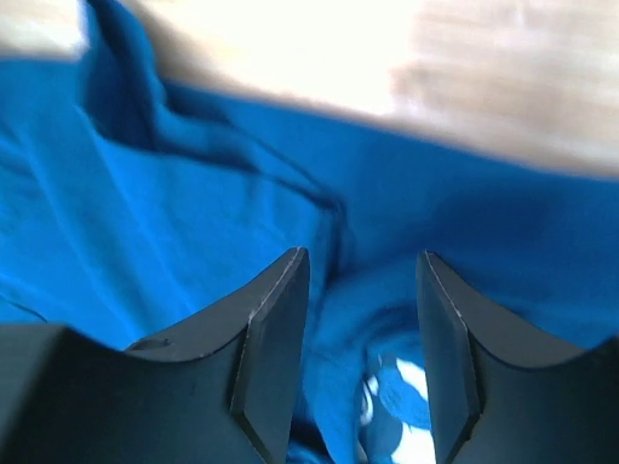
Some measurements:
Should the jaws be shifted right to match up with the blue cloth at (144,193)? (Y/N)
N
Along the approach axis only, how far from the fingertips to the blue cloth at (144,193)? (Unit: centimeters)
Approx. 3.8 cm
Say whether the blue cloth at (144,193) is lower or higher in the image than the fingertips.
Higher
